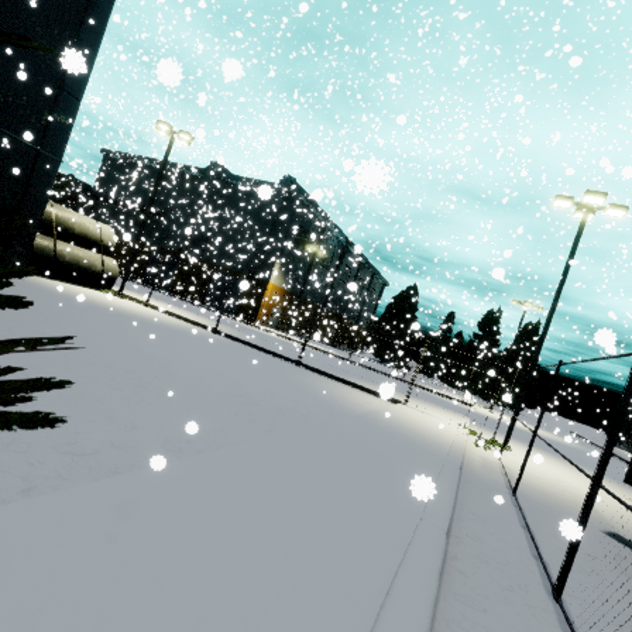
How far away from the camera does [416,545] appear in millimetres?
4986

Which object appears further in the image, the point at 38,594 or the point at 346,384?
the point at 346,384

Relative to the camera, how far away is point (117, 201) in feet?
187

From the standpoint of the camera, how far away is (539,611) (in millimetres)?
4965

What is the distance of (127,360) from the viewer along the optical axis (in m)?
9.71

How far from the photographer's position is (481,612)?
443 centimetres

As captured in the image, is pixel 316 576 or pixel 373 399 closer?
pixel 316 576

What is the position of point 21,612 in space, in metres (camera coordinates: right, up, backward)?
(-1.54, -1.56, -2.22)

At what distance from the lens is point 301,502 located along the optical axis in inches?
198

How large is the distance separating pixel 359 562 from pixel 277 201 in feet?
155

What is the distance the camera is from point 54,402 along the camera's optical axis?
565cm

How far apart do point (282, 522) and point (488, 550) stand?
3.37 m

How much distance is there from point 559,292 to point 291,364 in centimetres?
1141

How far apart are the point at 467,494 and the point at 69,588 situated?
7845 millimetres

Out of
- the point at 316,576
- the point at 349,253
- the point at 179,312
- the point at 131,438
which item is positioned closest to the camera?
the point at 316,576

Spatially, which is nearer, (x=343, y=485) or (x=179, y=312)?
(x=343, y=485)

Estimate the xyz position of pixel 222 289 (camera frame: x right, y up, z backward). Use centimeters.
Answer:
(-1128, 299, -5232)

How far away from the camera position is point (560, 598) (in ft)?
17.7

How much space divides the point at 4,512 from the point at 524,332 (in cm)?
6804

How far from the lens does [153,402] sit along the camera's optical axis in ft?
23.8

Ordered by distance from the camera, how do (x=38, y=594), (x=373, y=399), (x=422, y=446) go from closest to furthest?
(x=38, y=594) < (x=422, y=446) < (x=373, y=399)

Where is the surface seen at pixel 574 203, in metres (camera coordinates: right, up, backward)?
(9.93, 4.33, -18.56)

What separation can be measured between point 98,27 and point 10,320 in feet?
46.4
